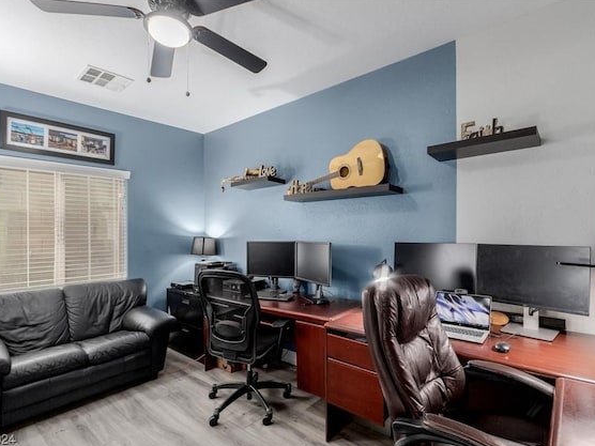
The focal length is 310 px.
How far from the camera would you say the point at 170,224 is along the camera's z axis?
13.4ft

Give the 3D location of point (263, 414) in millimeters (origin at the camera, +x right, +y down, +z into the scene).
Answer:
(-254, 1446, 2356)

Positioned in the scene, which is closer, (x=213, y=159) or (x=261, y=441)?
(x=261, y=441)

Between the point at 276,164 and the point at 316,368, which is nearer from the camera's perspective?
the point at 316,368

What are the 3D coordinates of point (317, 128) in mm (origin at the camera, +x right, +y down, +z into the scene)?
(199, -940, 3130)

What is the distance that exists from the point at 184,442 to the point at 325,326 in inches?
47.0

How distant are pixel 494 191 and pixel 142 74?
3014 mm

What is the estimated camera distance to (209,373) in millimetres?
3040

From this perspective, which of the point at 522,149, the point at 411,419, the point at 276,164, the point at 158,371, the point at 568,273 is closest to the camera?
the point at 411,419

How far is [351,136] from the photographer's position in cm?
287

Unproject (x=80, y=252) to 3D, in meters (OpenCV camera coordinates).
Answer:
(-2.37, 0.33, 3.42)

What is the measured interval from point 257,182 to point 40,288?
2.42 metres

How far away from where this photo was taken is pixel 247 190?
3857mm

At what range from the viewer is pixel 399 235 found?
8.40 feet

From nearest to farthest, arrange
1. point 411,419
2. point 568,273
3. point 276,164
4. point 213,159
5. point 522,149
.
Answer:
point 411,419 < point 568,273 < point 522,149 < point 276,164 < point 213,159

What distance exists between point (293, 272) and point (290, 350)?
87 centimetres

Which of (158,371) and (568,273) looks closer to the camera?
(568,273)

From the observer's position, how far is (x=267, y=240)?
143 inches

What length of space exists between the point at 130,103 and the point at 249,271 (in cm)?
225

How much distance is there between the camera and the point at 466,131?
216 cm

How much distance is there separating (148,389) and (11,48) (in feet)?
9.61

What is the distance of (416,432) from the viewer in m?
1.14

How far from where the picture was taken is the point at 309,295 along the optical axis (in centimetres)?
303
